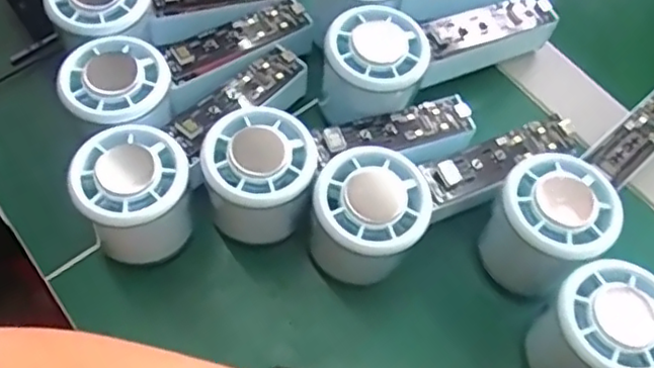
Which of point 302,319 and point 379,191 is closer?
point 379,191

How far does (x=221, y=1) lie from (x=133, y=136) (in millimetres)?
118

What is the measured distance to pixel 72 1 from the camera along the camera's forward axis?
38.3 centimetres

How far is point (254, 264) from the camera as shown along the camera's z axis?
377mm

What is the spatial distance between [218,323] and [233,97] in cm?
12.7

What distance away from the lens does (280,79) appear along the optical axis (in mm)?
391

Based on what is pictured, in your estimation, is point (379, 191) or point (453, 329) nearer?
point (379, 191)

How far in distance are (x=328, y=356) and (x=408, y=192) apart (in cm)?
9.7

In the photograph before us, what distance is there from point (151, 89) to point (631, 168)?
0.261 meters

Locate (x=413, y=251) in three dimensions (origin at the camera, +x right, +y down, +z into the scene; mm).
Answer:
(48, 38, 372)

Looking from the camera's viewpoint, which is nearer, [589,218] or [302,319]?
[589,218]

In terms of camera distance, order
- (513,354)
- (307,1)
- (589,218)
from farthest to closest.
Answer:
(307,1) → (513,354) → (589,218)

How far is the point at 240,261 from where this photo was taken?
1.243 ft

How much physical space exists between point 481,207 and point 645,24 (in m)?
0.992

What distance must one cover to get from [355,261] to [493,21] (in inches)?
6.68

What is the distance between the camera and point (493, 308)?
369mm

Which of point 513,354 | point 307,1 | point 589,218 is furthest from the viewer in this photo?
point 307,1

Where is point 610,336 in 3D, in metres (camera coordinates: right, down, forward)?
(0.126, 0.068, 0.295)

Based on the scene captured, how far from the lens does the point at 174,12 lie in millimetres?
405

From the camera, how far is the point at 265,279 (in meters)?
0.373

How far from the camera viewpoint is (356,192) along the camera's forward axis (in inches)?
12.62

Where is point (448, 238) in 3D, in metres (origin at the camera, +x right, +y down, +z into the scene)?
(0.069, 0.031, 0.375)

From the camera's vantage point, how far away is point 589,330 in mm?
295
